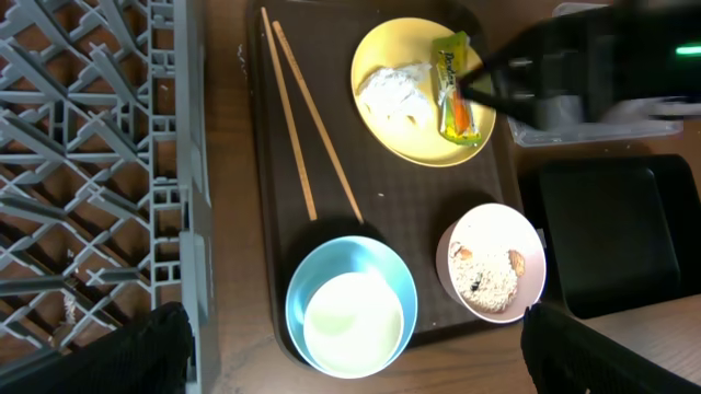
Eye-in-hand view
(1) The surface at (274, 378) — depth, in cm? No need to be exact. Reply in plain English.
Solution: From the viewpoint of this photo, the surface at (274, 378) is 32 cm away.
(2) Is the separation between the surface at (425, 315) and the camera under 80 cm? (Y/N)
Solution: Y.
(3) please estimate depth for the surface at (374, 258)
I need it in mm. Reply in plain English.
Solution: From where the picture was taken, the surface at (374, 258) is about 333 mm away.
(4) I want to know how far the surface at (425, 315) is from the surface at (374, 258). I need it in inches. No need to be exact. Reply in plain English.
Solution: In the real scene, the surface at (425, 315) and the surface at (374, 258) are separated by 4 in, point to point.
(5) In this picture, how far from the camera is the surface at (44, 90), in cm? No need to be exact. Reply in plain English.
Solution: From the viewpoint of this photo, the surface at (44, 90) is 29 cm away.
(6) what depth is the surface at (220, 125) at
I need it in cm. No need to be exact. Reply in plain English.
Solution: From where the picture was taken, the surface at (220, 125) is about 35 cm away.
